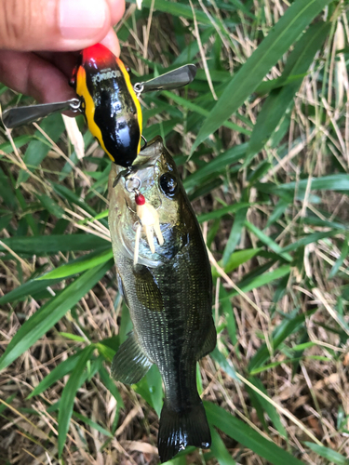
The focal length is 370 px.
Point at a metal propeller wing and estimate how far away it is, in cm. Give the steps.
Pixel: (168, 80)
Endpoints: (135, 90), (195, 71)
Span in pixels = √((195 - 135)² + (90 - 71)²) = 63 px
Physical span ≈ 2.8 cm
Distance from the camera = focal length · physical span / span in pixels = 370 · 2.8 / 63 = 16.4 cm
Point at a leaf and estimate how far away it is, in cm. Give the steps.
Pixel: (287, 91)
Endpoints: (244, 164), (322, 22)
Span in pixels = √((322 - 244)² + (164 - 22)²) = 162 px
Physical span ≈ 10.4 cm
Distance from the camera = focal length · physical span / span in pixels = 370 · 10.4 / 162 = 23.8 cm
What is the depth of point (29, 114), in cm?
14.6
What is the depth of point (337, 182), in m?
0.31
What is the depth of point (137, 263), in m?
0.22
